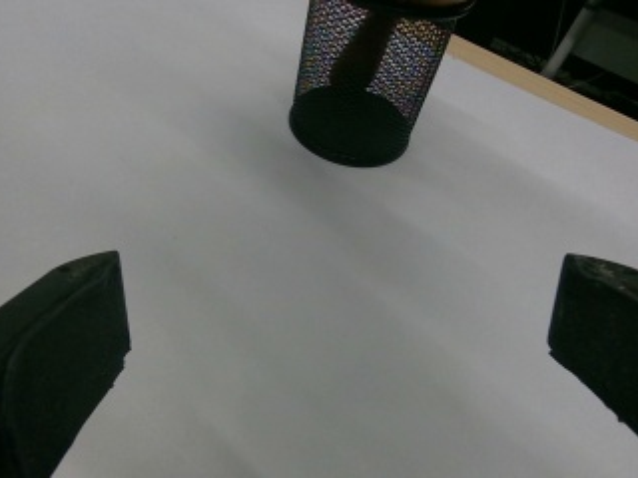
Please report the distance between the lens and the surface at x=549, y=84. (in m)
Roughly 0.439m from the viewpoint.
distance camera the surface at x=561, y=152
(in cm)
Estimated at 32.4cm.
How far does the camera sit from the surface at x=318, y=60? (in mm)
I'd estimate 235mm.
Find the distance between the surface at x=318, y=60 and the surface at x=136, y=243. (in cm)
They're about 13.6cm apart.
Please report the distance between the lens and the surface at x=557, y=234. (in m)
It's roughly 0.266m from the lens.
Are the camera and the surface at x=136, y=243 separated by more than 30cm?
No
